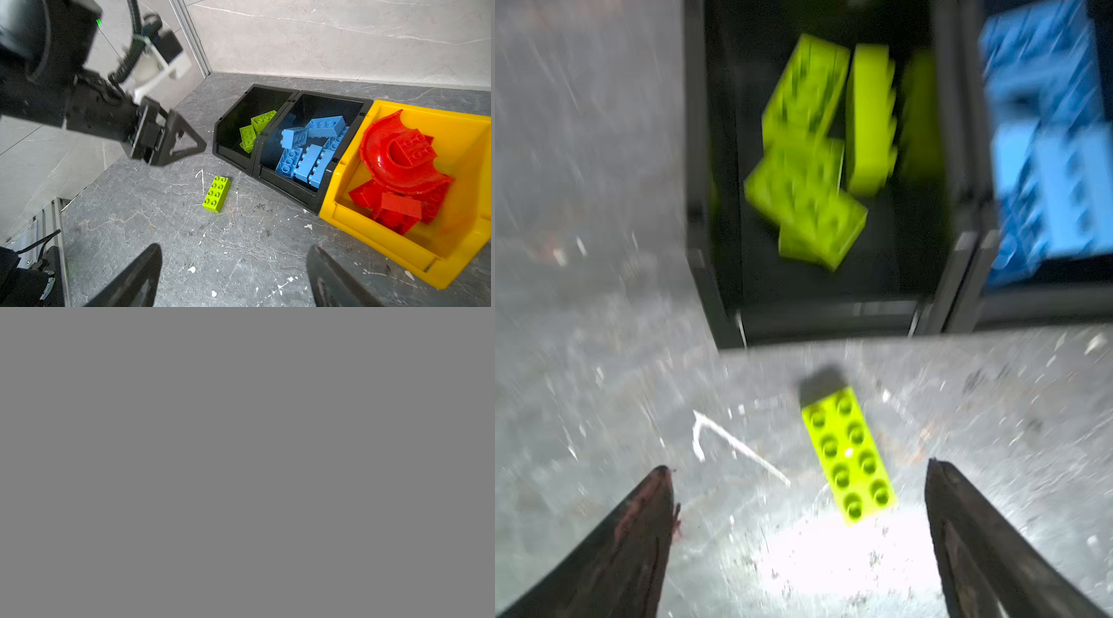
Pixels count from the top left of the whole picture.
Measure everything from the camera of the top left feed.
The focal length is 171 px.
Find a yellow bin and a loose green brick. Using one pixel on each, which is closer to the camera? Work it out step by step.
Yellow bin: at (384, 246), depth ~ 19.0 cm
Loose green brick: at (216, 194), depth ~ 33.2 cm
Comparison: 19.0 < 33.2
Answer: yellow bin
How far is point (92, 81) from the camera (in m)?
0.18
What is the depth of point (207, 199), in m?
0.33
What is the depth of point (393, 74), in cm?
38.7
